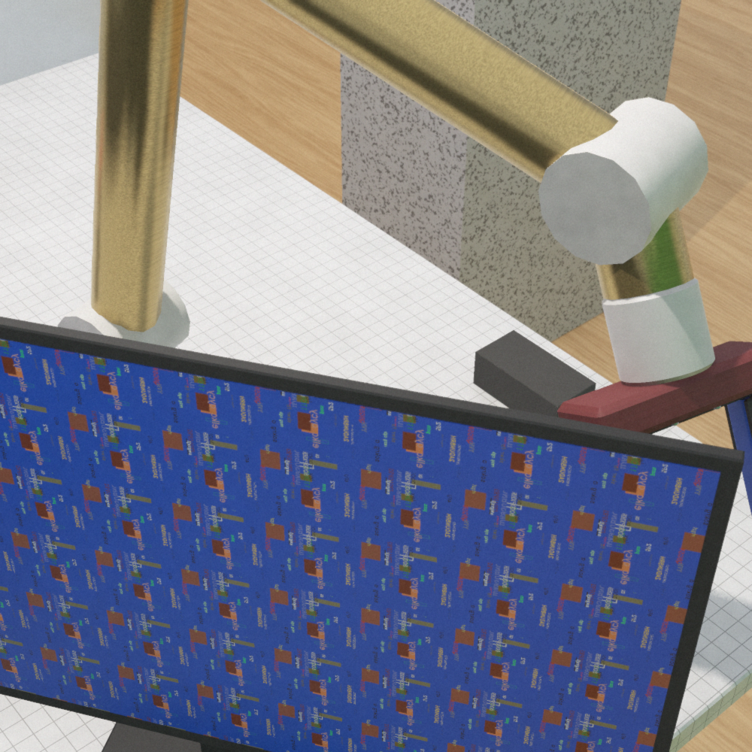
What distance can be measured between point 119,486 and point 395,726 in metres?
0.227

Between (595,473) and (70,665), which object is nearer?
(595,473)

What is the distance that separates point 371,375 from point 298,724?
1.653 feet

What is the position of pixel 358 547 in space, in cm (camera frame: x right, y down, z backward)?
(-0.9, 9.1, -69.5)

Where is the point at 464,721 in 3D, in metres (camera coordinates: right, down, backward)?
(0.052, 0.203, -0.767)

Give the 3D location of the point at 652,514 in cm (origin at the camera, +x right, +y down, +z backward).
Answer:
(13.2, 6.6, -62.4)

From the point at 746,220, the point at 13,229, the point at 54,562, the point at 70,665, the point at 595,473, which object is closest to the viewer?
the point at 595,473

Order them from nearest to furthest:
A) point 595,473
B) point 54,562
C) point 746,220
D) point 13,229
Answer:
point 595,473 < point 54,562 < point 13,229 < point 746,220

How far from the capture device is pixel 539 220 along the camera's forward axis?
94.17 inches

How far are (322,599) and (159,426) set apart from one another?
140 mm

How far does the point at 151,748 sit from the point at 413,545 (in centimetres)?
35.6

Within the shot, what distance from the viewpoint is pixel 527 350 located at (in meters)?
1.235

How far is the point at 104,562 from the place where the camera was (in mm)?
763

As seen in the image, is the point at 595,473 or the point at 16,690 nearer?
the point at 595,473

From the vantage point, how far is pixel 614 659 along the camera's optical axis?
69.7 cm

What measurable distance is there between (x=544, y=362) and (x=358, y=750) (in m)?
0.504

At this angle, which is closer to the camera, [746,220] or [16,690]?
[16,690]

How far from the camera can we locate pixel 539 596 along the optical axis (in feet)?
2.236

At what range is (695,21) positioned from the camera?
3.790 m

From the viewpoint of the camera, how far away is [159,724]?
860mm

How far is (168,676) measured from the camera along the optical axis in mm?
820

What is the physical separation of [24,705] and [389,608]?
0.388 metres

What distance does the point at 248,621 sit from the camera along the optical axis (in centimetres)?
76.2
